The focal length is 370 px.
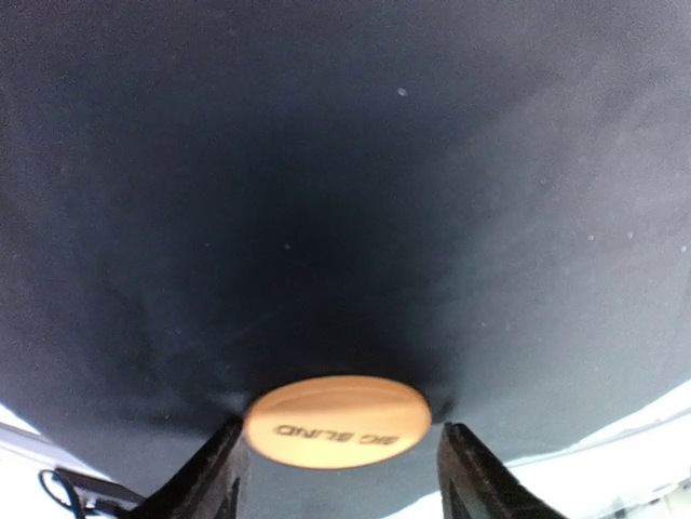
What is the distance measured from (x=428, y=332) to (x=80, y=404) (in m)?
0.10

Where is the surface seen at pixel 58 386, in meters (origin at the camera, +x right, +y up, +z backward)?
(-0.085, -0.039, -0.082)

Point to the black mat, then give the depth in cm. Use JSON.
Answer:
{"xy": [346, 162], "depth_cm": 4.9}

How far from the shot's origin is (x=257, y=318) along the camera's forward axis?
0.07 meters

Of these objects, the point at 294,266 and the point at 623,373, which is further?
the point at 623,373

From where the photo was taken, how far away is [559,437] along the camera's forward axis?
115 millimetres

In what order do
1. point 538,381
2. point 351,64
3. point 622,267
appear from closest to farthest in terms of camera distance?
point 351,64 → point 622,267 → point 538,381

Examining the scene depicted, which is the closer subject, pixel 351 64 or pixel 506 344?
pixel 351 64

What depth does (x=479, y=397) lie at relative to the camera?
88 millimetres

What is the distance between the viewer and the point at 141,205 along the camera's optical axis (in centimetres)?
5.2

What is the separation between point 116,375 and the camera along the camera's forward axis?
79mm

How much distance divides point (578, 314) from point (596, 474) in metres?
0.23

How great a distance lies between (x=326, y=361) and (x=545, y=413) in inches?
3.13

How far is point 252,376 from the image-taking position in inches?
3.05

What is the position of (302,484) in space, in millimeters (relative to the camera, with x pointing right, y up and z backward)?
(-15, -83, -115)

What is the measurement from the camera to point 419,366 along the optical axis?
7.7 cm

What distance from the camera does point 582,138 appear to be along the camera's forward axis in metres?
0.05

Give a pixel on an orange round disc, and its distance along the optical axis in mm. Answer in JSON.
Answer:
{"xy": [337, 422], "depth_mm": 82}

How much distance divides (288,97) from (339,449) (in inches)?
3.37
